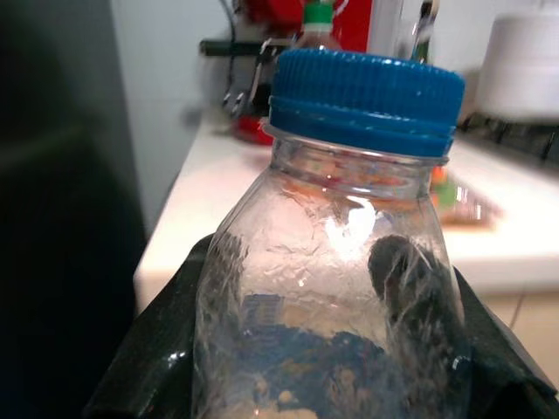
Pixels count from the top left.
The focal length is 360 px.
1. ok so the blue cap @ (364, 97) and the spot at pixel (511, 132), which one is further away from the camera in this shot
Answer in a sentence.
The spot at pixel (511, 132) is further.
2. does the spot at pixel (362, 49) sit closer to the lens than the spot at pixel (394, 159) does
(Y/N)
N.
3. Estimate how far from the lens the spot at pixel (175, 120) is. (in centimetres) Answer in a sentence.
It's about 80.1 centimetres away.
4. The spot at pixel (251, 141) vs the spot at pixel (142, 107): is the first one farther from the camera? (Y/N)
N.
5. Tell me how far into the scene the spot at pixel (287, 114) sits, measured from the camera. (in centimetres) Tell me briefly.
6.5 centimetres from the camera.
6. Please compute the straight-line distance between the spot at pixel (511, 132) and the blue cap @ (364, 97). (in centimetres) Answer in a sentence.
It's about 65.9 centimetres.
